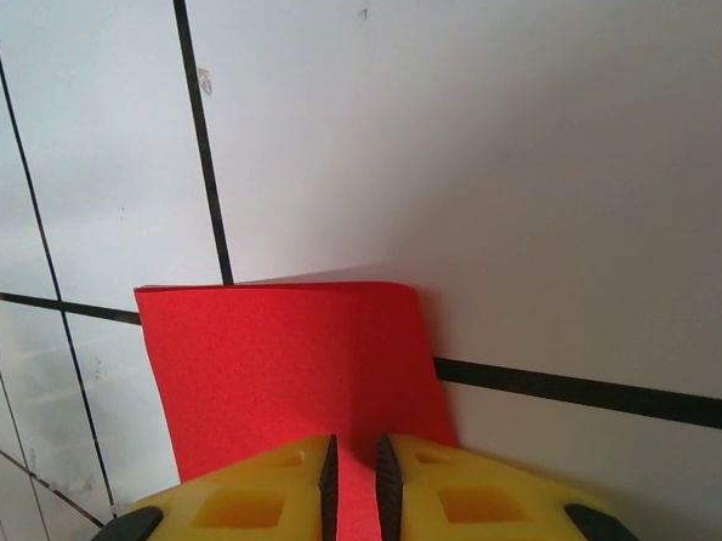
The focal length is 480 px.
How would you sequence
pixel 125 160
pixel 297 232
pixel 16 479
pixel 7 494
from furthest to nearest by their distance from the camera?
pixel 7 494, pixel 16 479, pixel 125 160, pixel 297 232

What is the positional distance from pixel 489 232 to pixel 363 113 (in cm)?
2.8

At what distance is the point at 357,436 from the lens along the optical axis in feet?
0.31

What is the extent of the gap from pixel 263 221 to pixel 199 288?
0.100 ft

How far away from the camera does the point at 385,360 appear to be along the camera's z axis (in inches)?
3.39

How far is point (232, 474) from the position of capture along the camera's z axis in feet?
0.23

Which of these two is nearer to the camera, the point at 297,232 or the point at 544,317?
the point at 544,317

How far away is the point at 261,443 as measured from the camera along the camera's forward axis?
117mm

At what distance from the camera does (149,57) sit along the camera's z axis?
10.8cm

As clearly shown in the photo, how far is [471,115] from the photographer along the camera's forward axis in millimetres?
68

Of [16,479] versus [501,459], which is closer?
[501,459]

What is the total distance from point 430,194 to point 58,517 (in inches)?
10.60

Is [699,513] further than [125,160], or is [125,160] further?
[125,160]

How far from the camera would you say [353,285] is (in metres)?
0.09

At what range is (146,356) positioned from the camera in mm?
141

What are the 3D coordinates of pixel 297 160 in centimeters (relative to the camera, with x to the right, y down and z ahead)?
(-1.2, -2.0, 8.9)

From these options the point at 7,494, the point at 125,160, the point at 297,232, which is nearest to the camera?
the point at 297,232

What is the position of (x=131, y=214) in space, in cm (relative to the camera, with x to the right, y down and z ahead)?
(-6.2, -1.5, 12.7)

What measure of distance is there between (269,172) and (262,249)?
0.02 meters

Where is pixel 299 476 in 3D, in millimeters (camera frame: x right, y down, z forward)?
(-9, 31, 71)

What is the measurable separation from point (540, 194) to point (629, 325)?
0.067 feet

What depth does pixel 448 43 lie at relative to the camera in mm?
68
